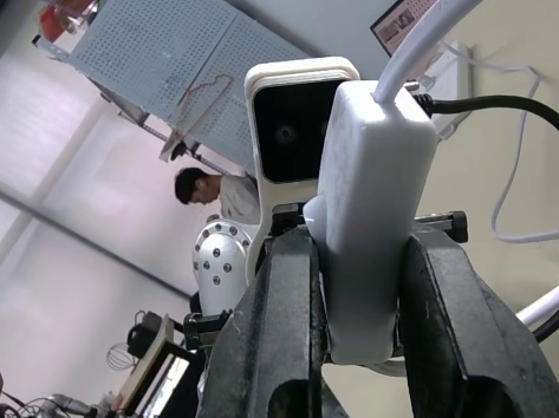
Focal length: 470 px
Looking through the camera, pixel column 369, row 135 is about 7 cm away.
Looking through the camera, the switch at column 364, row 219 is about 8 cm away.
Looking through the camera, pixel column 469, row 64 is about 59 cm away.
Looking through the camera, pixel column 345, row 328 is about 9 cm away.
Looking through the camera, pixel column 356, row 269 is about 9 cm away.
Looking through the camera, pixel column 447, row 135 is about 56 cm away.
